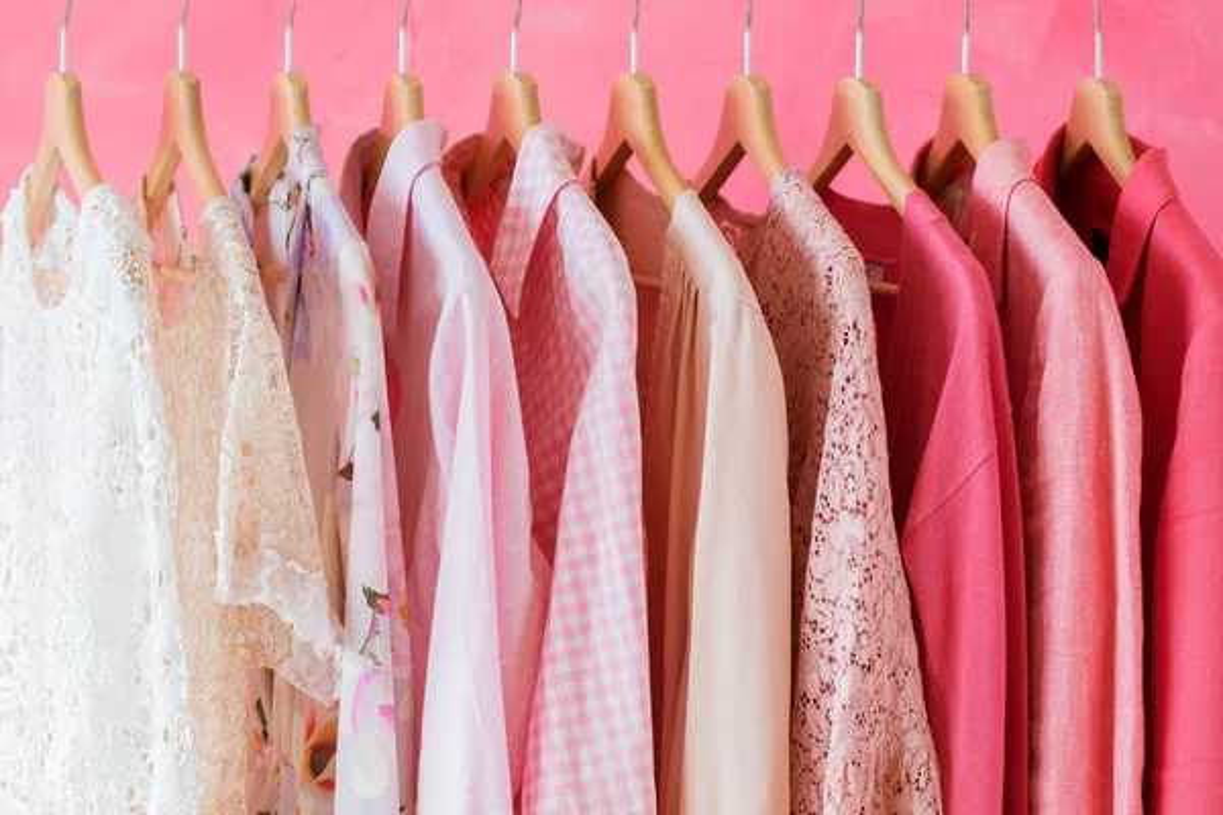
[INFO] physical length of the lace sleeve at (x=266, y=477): 0.38 metres
